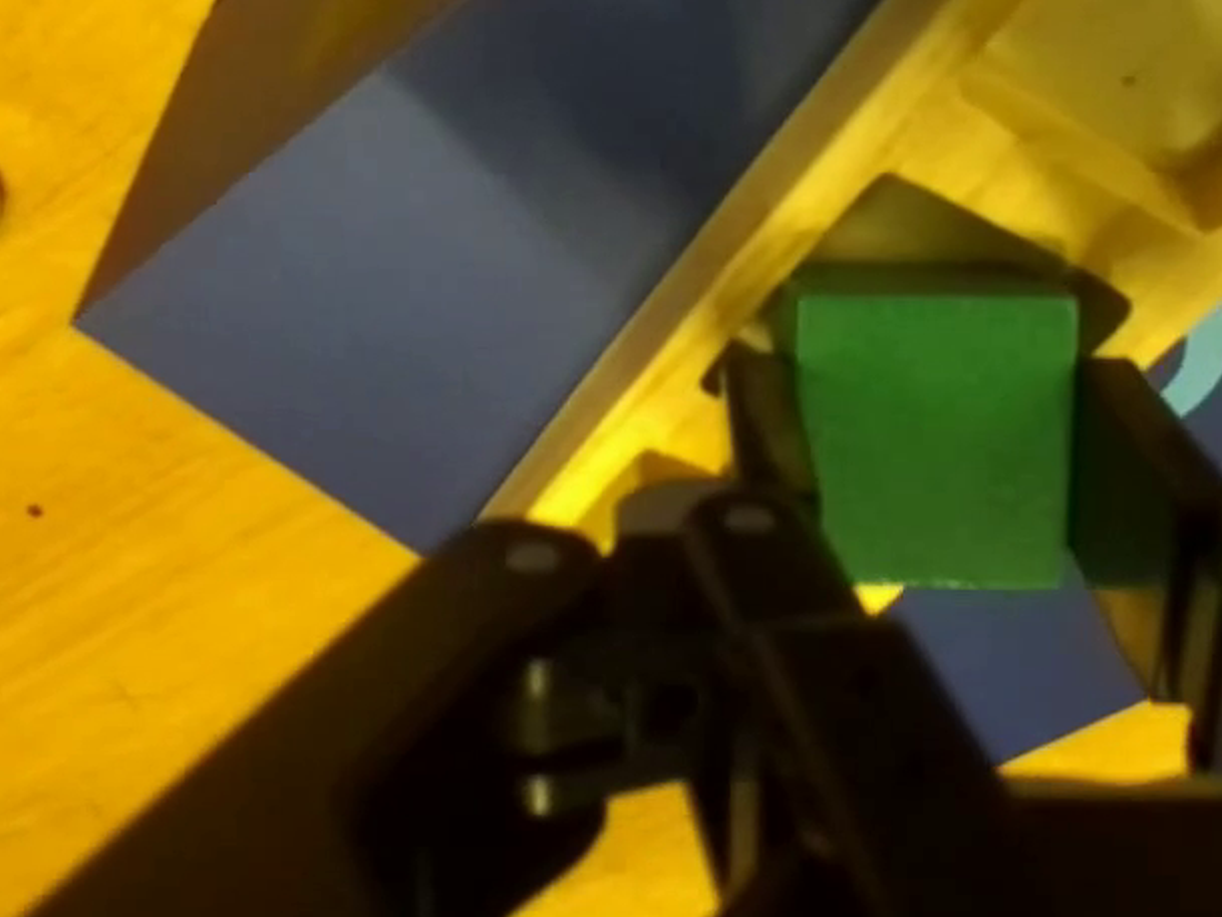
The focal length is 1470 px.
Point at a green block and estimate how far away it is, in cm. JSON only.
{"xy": [930, 346], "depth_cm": 16.2}
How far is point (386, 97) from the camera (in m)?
0.171
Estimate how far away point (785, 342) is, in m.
0.168
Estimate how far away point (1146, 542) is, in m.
0.144
